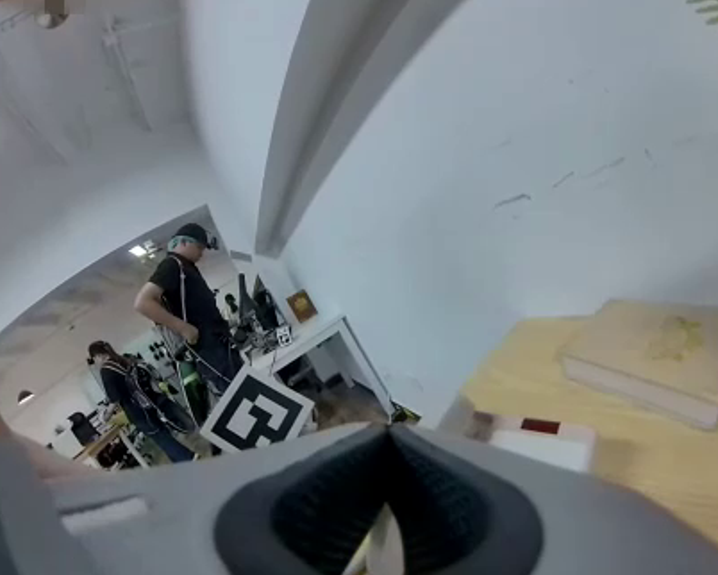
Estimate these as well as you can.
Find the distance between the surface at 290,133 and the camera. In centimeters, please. I'd estimate 86.2 cm.
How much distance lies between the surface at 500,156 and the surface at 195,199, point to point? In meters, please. Roughly 2.812 m.
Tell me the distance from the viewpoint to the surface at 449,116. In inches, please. Approximately 18.5 in.
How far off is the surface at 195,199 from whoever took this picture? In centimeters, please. 242.6 cm.
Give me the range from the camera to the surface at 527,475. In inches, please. 2.4 in from the camera.
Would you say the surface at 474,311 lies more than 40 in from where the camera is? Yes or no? no
